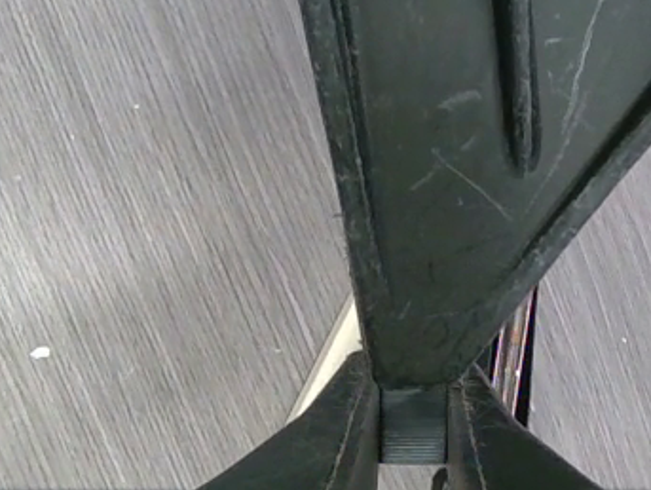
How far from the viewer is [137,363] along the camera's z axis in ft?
0.921

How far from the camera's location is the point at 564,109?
0.090 meters

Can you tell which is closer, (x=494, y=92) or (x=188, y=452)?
(x=494, y=92)

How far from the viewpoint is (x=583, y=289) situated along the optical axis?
0.350 meters

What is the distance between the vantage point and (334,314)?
0.307m

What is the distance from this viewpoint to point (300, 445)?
0.315ft

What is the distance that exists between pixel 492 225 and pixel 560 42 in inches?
1.01

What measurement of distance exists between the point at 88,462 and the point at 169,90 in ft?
0.462

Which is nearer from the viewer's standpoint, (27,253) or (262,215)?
(27,253)

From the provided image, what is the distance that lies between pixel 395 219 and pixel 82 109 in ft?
0.707

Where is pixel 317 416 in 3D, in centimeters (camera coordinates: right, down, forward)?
(-0.1, 2.5, 10.7)

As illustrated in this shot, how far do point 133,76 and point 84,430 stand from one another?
131mm

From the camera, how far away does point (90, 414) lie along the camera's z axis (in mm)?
273

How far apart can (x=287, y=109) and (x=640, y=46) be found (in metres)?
0.236

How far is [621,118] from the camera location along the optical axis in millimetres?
90

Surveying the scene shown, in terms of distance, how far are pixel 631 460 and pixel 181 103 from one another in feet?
0.869

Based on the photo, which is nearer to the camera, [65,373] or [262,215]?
[65,373]

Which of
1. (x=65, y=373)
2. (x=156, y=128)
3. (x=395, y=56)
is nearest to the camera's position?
(x=395, y=56)

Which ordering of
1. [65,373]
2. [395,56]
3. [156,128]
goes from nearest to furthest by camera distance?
[395,56] → [65,373] → [156,128]

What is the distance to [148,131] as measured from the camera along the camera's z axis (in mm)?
294

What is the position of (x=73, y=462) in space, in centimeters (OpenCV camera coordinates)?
(-8.8, 7.6, 26.9)

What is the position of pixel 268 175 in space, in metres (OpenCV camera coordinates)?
(-0.022, -0.028, 0.307)

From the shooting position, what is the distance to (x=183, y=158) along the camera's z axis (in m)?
0.297
